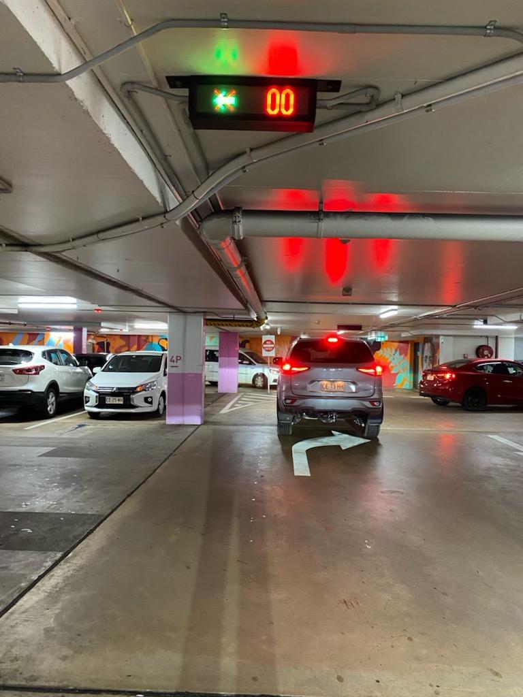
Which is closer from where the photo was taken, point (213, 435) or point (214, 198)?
point (214, 198)

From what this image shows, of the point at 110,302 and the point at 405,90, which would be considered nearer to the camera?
the point at 405,90

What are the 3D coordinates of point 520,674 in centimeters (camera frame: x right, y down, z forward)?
(132, 167, 220)

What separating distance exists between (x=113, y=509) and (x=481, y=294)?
794 centimetres

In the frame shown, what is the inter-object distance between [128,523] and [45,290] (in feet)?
19.5

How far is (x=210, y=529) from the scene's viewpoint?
12.7 ft

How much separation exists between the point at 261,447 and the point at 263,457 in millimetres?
705

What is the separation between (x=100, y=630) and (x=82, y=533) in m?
1.42

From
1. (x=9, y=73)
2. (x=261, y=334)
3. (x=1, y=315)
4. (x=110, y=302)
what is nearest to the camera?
(x=9, y=73)

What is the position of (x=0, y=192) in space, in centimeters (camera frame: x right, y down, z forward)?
(-190, -113, 313)

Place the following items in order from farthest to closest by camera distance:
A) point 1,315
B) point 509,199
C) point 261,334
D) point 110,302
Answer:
point 261,334 > point 1,315 > point 110,302 > point 509,199

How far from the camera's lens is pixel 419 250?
212 inches

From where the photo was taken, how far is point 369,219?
3.84 metres

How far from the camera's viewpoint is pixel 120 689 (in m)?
2.04

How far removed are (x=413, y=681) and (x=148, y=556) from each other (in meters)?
2.04

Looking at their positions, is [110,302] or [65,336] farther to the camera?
[65,336]

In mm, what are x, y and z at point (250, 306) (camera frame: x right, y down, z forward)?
(-259, -966, 9922)

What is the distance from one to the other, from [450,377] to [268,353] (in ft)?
19.8

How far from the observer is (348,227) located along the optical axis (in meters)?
3.89

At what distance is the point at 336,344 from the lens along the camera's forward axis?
7.45 meters

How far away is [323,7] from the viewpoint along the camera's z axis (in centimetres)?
177

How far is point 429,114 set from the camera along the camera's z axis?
2.50 metres

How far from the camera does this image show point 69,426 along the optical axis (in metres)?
9.09
